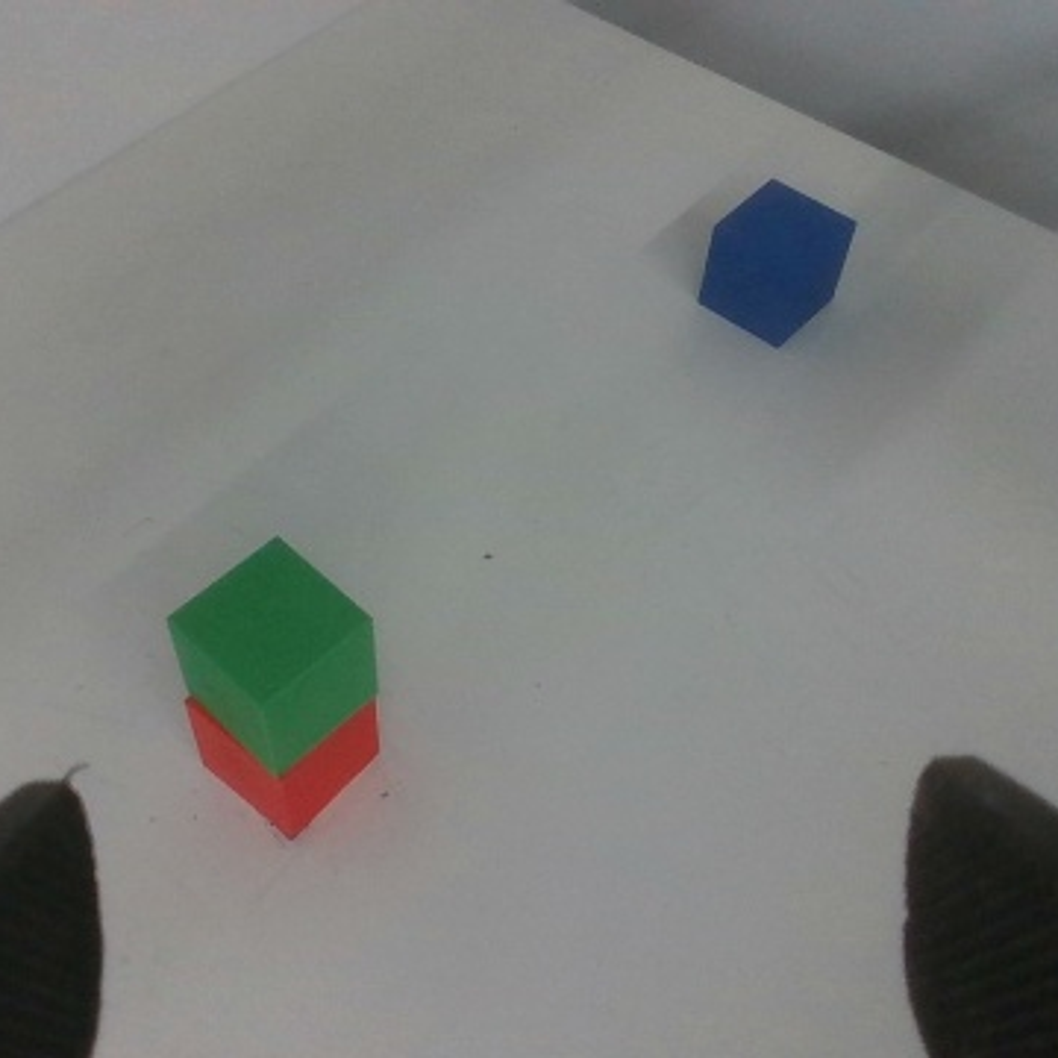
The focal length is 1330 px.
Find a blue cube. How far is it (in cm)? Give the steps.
Pixel: (777, 260)
Edge pixels: (741, 326), (806, 195)
Apparent size = sqrt((806 - 741)**2 + (326 - 195)**2) = 146 px
True size ~ 6.9 cm
Distance = focal length * true size / apparent size = 1330 * 6.9 / 146 = 62.9 cm
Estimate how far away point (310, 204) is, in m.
0.726
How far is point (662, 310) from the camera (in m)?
0.673
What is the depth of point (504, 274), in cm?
69.0
